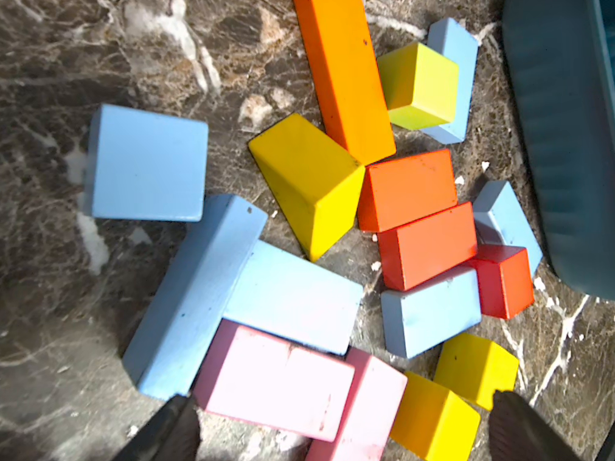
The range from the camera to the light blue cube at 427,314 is 8 in.
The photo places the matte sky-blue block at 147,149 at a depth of 5 in.
